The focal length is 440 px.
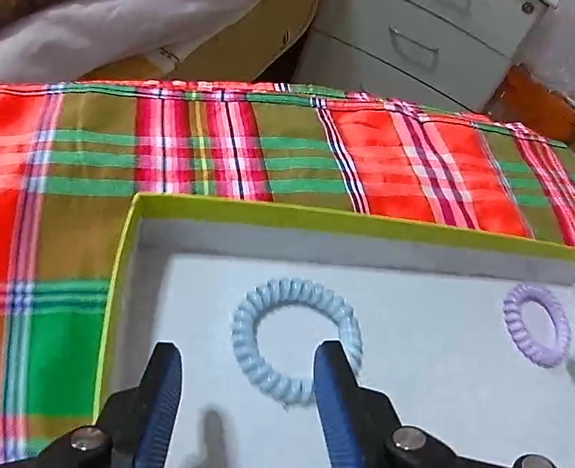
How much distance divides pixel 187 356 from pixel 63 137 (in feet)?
0.407

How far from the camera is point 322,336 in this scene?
0.181 m

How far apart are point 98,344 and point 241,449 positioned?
67 millimetres

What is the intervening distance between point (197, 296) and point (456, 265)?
13.4cm

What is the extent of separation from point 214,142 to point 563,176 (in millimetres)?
307

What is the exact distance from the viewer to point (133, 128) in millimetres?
215

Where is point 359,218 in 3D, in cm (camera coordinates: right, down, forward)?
(3.1, -0.7, 18.8)

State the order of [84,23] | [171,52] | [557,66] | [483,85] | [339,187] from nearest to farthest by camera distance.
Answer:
1. [339,187]
2. [84,23]
3. [171,52]
4. [483,85]
5. [557,66]

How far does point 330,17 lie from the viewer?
0.789 metres

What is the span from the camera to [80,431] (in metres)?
0.076

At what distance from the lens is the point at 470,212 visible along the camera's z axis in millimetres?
259

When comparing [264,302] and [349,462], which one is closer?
[349,462]

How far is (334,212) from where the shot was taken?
0.607 ft

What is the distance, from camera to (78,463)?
0.218 feet

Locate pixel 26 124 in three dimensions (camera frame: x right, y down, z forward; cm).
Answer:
(-13.3, -5.7, 19.2)

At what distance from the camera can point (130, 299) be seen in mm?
163

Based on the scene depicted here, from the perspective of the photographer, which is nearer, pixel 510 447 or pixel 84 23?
pixel 510 447

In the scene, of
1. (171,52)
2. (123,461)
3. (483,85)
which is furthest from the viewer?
(483,85)

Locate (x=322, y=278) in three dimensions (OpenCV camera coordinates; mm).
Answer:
(16, 20, 198)

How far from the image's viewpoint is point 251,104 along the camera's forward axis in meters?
0.252

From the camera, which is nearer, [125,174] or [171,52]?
[125,174]

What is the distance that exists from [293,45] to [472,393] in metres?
0.817

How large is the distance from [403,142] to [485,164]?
0.076 m
